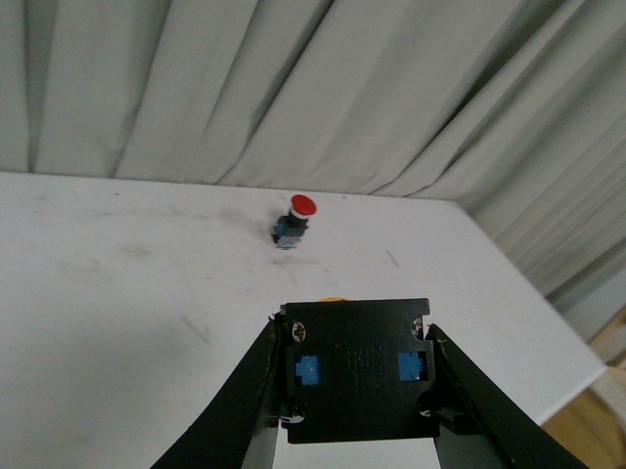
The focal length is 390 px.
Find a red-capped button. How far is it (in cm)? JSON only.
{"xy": [303, 205], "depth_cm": 53.2}
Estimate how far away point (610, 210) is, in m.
1.087
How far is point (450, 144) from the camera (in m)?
0.730
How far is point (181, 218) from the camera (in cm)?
51.0
